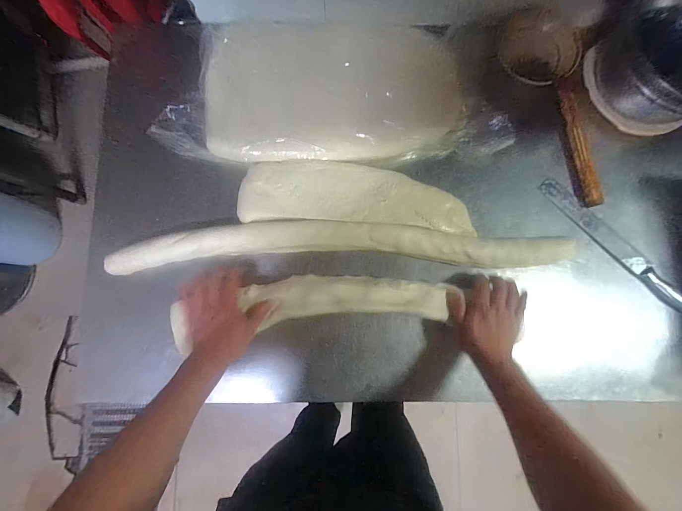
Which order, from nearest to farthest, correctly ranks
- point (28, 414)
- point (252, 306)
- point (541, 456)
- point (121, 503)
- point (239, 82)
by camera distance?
point (121, 503), point (541, 456), point (252, 306), point (239, 82), point (28, 414)

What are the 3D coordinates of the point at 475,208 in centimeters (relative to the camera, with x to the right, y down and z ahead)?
(27.9, -9.8, 62.5)

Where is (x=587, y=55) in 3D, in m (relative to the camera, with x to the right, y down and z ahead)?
(0.511, -0.414, 0.624)

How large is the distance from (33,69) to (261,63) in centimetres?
130.0

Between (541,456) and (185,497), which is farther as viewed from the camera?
(185,497)

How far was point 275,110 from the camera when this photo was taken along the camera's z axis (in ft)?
1.960

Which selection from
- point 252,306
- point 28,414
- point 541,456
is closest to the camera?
point 541,456

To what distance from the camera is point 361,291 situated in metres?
0.527

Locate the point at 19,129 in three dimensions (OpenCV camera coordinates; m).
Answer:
(-1.334, -0.522, 1.250)

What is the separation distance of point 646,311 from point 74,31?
1341mm

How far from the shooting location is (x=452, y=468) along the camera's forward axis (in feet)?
4.060

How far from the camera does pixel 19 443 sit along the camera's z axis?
3.818 ft

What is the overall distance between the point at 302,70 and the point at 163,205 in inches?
15.57

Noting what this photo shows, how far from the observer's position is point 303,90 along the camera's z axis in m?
0.608

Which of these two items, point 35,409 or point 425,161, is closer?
point 425,161

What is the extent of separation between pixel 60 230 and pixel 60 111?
55.7 centimetres

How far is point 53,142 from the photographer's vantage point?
4.530 ft

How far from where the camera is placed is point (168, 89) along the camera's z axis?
75.1cm

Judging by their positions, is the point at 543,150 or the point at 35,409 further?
the point at 35,409

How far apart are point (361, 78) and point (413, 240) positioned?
1.138 feet

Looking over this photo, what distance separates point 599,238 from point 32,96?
2.036 m

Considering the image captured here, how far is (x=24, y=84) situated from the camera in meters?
1.225

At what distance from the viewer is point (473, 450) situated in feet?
4.041
